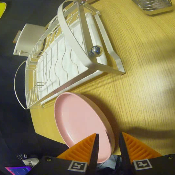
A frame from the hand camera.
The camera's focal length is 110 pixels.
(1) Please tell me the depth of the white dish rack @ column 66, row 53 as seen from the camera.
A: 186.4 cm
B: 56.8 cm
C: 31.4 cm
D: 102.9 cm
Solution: C
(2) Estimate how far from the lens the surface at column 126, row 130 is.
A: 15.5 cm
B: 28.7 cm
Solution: A
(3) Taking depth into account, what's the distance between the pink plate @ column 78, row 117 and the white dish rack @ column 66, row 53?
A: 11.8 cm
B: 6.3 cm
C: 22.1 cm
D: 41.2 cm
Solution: C
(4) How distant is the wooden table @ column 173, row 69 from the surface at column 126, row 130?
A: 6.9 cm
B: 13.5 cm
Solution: B
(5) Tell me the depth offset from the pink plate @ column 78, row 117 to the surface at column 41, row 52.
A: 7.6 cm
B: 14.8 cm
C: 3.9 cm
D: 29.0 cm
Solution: D
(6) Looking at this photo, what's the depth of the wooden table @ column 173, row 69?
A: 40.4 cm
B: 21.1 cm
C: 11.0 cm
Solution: C
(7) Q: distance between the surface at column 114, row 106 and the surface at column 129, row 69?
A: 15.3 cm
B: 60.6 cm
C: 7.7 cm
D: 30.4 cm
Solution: C
